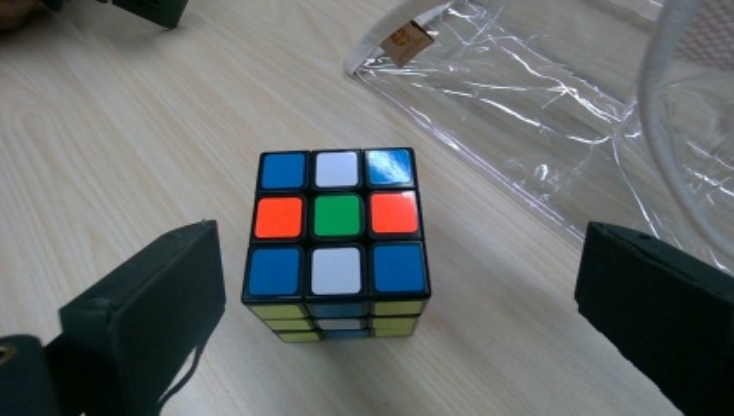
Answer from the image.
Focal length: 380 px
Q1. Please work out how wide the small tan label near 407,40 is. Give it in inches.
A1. 0.7

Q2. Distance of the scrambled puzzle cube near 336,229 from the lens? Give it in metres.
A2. 0.120

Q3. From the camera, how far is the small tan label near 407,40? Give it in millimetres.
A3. 211

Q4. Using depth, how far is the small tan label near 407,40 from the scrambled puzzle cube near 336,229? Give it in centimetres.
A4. 13.9

